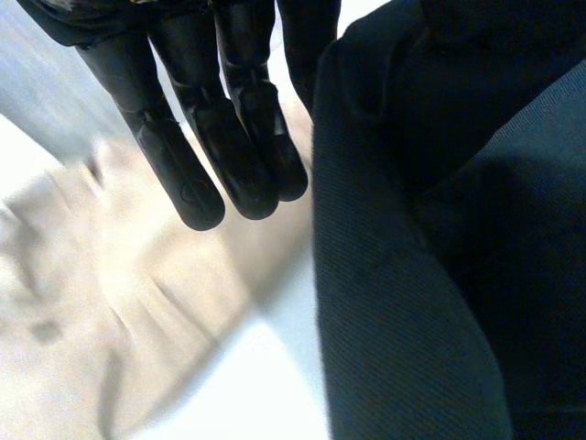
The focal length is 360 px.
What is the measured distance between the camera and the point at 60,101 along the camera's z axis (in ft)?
1.742

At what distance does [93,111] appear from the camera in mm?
550

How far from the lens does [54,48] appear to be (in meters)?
0.498

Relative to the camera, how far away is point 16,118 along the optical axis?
0.528 meters

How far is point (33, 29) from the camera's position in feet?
1.582

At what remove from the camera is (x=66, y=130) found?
55.3 cm
